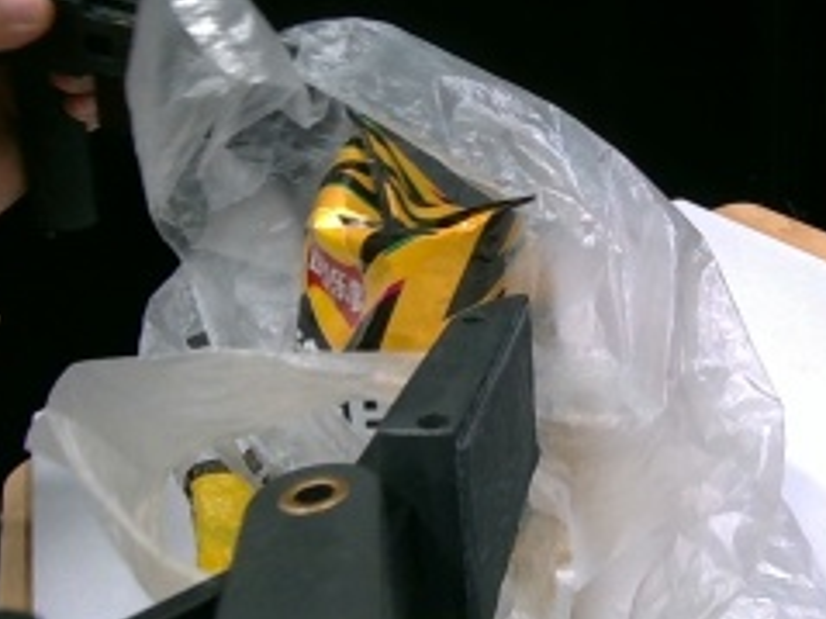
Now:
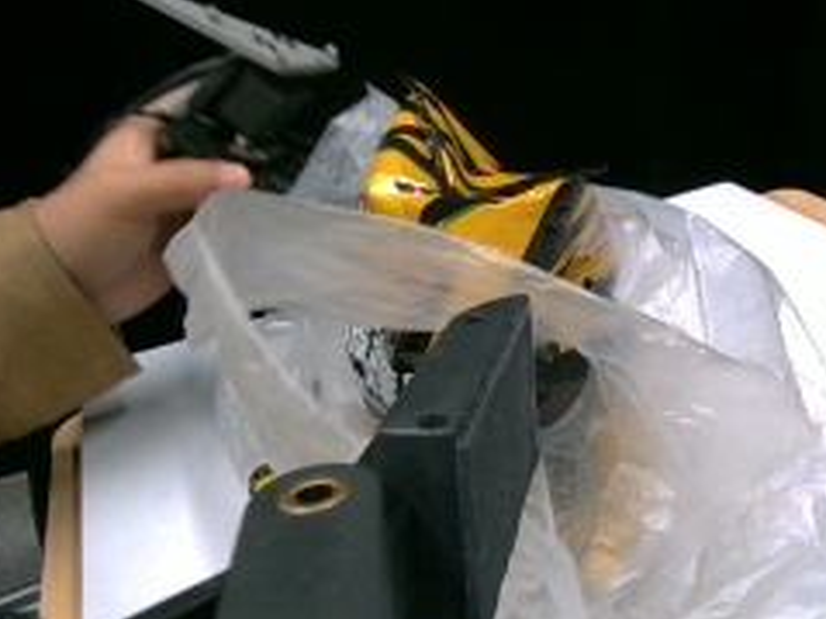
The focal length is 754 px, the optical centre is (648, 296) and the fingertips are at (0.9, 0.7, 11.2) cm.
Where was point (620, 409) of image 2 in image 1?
[567, 423]
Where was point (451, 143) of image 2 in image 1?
[396, 177]
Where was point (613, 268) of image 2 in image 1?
[551, 288]
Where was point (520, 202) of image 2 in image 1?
[452, 233]
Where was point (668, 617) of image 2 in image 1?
out of view
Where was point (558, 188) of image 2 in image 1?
[489, 219]
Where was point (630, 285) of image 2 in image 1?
[572, 302]
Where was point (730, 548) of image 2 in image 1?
[678, 549]
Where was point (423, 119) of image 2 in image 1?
[368, 154]
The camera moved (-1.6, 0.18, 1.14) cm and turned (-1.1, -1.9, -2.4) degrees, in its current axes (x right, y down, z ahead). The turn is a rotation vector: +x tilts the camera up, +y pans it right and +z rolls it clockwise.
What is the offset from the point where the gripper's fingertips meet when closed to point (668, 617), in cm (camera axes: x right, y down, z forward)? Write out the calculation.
Same point in image 1: out of view, so can't triangulate
Estimated depth ≈ 22.9 cm
Right of the camera = (x − centre x) × depth / focal length = (668 − 648) × 22.9 / 754 = 0.6 cm
Down from the camera = (y − centre y) × depth / focal length = (617 − 296) × 22.9 / 754 = 9.7 cm
From the fingertips = (right, down, depth) − fingertips = (0.6, 9.7, 22.9) − (0.9, 0.7, 11.2) = (-0.3, 9.0, 11.7) cm
Between the fingers? no
